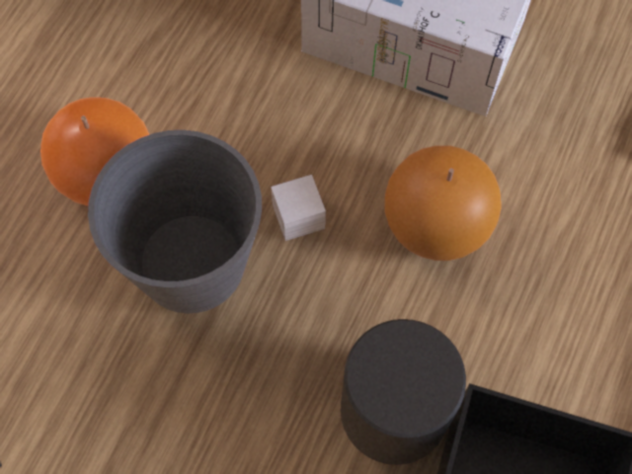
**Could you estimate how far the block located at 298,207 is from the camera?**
22.6 in

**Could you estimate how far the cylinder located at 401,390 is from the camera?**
19.2 in

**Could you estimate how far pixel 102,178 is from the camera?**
20.6 in

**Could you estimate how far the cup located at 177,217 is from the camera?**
23.3 in

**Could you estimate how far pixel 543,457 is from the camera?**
21.3 in

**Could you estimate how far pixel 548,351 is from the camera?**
22.4 in

